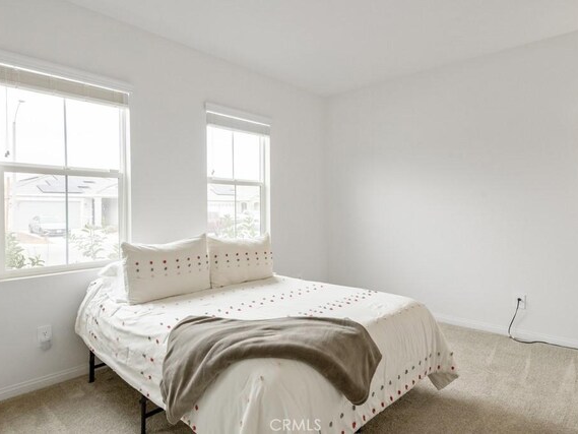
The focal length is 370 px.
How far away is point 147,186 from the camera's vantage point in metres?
2.94

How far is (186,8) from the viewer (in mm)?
2636

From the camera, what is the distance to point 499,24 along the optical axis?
2.96 metres

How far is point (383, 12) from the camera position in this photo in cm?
274

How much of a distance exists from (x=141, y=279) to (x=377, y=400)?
1558 mm

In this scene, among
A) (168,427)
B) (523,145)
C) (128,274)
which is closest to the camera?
(168,427)

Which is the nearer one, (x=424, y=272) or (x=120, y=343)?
(x=120, y=343)

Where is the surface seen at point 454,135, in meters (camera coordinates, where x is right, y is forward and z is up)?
(1.65, 3.76, 0.81)

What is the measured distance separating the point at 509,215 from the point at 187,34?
322cm

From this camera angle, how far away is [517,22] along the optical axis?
9.62ft

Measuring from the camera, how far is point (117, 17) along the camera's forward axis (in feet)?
8.97

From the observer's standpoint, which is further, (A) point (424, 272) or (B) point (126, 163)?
(A) point (424, 272)

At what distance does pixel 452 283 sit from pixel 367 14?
8.60 ft

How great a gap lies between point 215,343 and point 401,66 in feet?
10.9

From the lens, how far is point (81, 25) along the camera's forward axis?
2.59 meters

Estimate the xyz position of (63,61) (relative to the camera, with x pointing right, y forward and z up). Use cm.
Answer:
(-153, 250, 106)

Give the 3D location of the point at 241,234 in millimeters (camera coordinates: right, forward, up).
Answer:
(-487, 3780, -175)

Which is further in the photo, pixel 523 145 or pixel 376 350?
pixel 523 145

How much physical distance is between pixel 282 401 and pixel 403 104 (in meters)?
3.58

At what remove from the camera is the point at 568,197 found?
3.18 metres

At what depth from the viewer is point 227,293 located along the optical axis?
2608 mm

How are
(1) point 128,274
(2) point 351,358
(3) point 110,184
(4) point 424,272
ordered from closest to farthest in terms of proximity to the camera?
(2) point 351,358 → (1) point 128,274 → (3) point 110,184 → (4) point 424,272

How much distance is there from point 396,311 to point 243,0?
2.26 m
